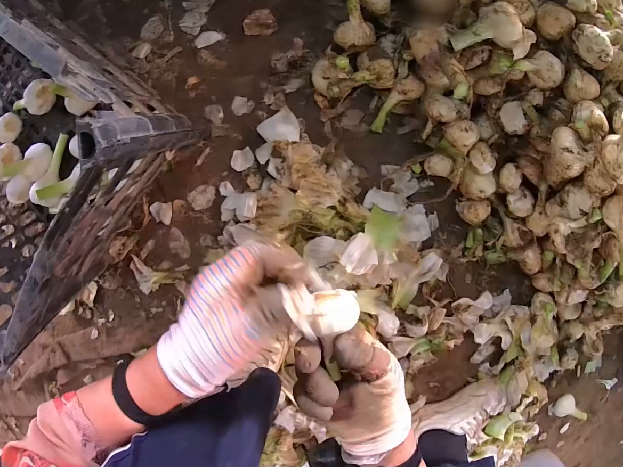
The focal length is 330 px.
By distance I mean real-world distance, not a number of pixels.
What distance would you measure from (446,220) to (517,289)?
0.20 m

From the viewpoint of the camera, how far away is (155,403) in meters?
0.22

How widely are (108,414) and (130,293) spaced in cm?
30.7

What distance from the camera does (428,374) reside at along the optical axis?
51.9 cm

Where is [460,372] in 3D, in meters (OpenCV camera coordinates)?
(0.280, 0.252, 0.523)

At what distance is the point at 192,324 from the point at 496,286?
472 millimetres

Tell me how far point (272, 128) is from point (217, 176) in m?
0.11

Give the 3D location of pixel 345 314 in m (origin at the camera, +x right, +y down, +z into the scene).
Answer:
(0.027, 0.063, 0.248)

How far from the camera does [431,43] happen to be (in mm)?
304

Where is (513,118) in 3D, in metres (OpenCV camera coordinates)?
(0.263, -0.158, 0.352)

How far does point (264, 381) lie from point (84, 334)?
1.337 feet

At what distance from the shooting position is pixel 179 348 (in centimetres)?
22.9

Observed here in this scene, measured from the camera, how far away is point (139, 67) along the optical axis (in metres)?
0.38

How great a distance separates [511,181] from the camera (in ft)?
1.24

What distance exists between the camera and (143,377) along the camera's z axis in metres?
0.22

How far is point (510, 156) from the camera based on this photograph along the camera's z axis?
1.281ft

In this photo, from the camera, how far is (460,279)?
0.47m
